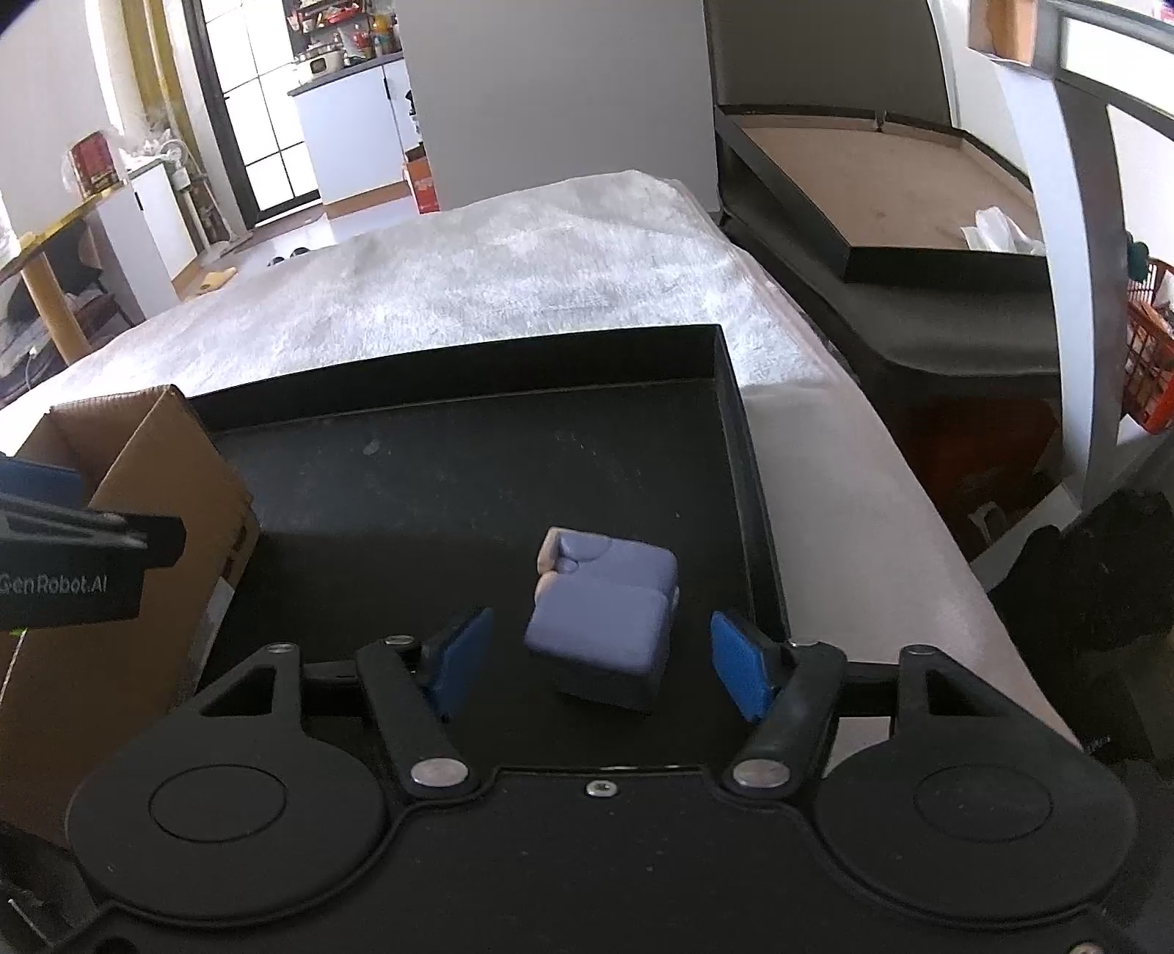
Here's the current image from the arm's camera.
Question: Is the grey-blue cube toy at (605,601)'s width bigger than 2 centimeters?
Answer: Yes

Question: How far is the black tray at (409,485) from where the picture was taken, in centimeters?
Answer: About 25 centimeters

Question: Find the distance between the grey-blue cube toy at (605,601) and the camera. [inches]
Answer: About 6 inches

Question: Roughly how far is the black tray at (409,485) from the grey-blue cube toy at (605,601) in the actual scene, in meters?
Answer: About 0.13 meters

